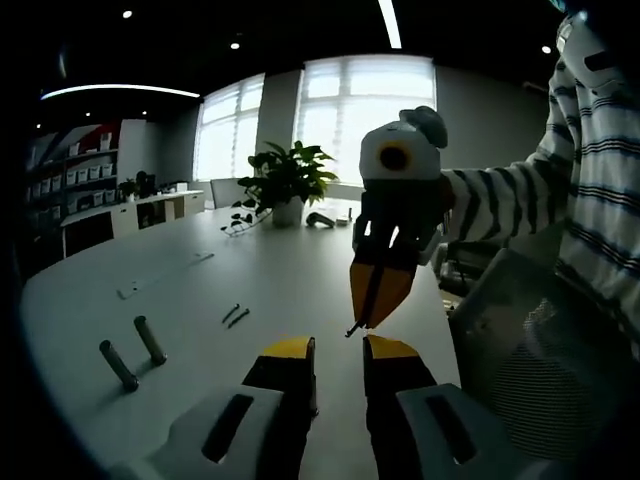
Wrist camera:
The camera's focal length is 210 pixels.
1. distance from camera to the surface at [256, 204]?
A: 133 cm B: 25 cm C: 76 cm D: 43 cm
C
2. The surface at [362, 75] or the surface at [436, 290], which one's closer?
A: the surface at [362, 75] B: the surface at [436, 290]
B
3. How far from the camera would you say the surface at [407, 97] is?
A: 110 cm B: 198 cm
B
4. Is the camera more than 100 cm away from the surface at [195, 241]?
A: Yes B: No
B
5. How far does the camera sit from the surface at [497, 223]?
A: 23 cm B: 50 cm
A
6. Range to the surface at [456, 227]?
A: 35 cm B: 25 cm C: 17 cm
B
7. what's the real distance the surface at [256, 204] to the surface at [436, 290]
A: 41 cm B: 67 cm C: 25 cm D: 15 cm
B
